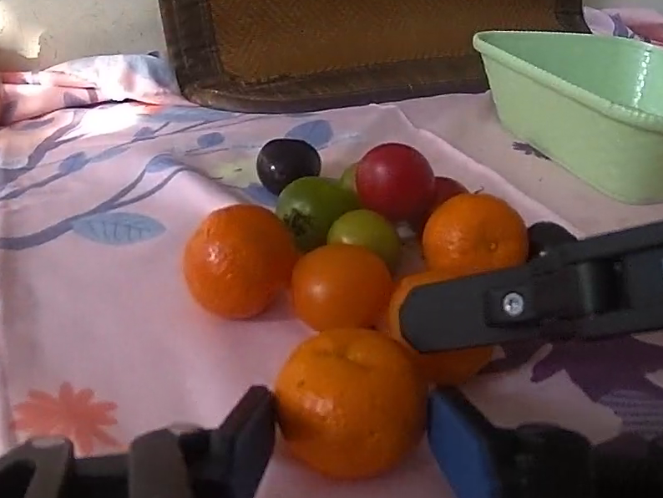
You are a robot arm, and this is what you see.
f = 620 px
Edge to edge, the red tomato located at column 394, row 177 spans 3.0 cm.
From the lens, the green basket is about 26.0 cm away.
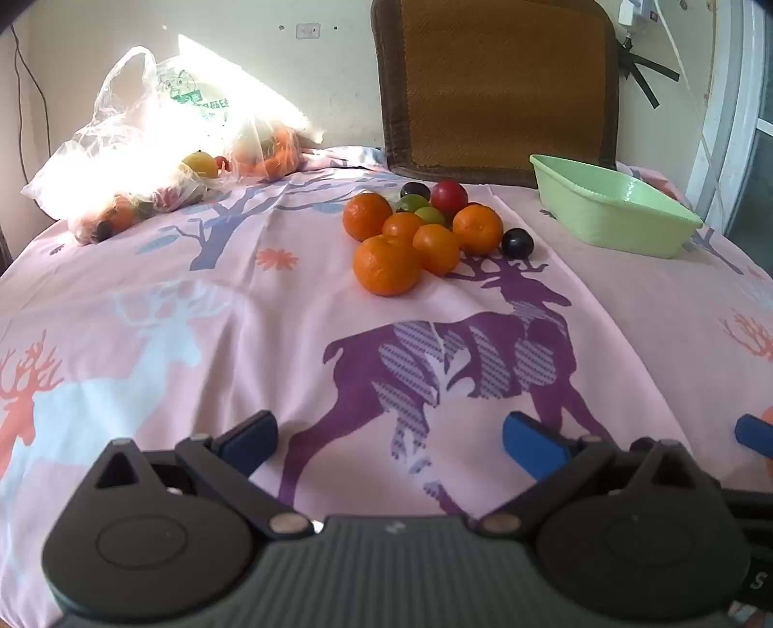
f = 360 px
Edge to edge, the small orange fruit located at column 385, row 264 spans 4.1 cm.
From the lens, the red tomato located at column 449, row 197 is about 26.8 cm away.
